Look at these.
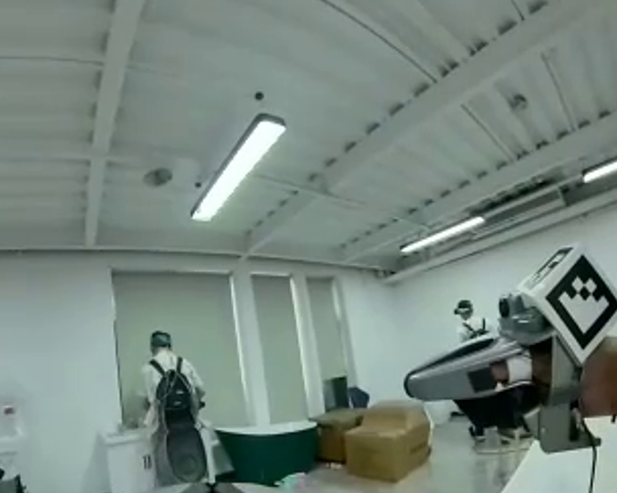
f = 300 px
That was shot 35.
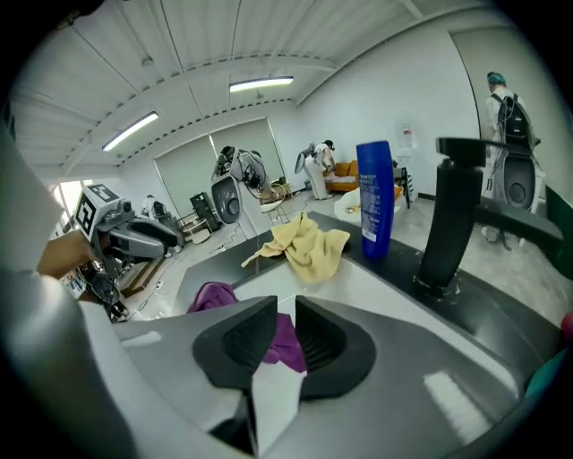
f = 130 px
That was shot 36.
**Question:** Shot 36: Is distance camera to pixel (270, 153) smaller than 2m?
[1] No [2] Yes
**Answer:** [1]

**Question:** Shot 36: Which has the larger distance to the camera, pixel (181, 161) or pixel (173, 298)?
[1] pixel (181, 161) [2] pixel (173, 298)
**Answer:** [1]

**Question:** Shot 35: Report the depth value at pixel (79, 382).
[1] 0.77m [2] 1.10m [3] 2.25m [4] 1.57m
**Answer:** [3]

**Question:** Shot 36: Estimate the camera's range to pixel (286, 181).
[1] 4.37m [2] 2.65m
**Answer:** [1]

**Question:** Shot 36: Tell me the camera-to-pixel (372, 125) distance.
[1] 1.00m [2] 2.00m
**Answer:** [2]

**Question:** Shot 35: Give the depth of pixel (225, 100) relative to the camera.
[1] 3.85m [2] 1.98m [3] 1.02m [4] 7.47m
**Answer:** [2]

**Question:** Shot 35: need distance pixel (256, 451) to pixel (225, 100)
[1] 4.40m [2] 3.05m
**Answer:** [2]

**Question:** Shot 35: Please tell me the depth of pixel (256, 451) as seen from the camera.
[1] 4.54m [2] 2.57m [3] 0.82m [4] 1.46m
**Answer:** [2]

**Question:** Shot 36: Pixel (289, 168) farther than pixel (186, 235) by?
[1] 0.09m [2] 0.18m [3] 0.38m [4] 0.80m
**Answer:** [4]

